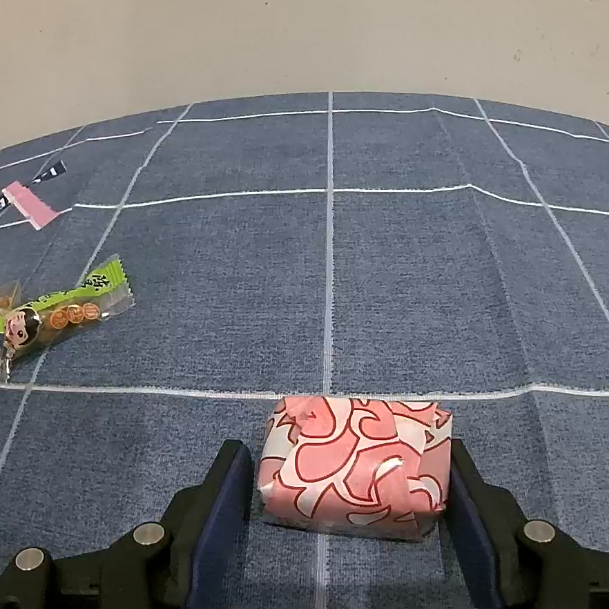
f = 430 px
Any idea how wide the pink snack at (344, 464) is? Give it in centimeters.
4.8 cm

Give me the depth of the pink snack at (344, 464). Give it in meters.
0.103 m

